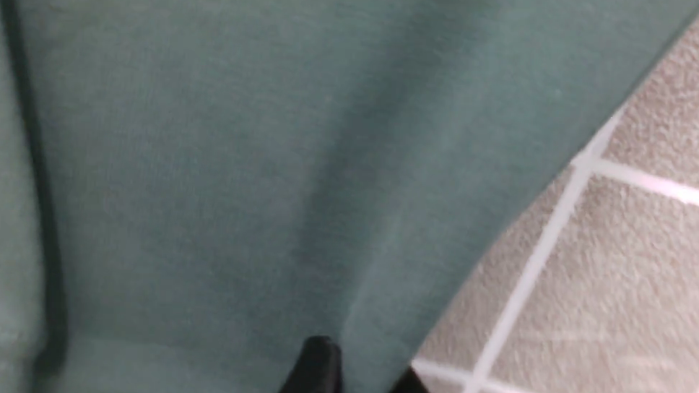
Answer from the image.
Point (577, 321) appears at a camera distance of 12.7 centimeters.
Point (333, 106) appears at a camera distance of 11.2 centimeters.
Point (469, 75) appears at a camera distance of 10.7 centimeters.
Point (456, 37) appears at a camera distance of 10.6 centimeters.
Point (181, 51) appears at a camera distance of 11.0 centimeters.
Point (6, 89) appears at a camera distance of 11.5 centimeters.
